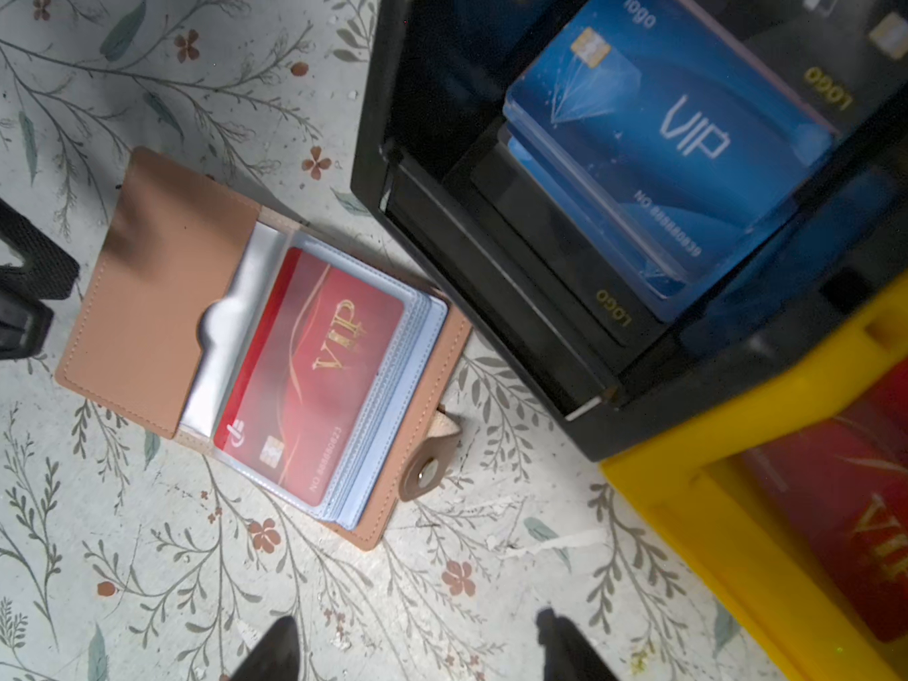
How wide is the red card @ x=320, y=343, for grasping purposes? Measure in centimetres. 5 cm.
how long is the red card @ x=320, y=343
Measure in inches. 3 in.
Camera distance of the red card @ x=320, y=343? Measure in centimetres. 19 cm.
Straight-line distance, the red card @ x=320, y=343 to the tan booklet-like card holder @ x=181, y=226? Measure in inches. 3 in.
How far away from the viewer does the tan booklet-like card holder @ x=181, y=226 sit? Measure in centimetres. 19 cm.
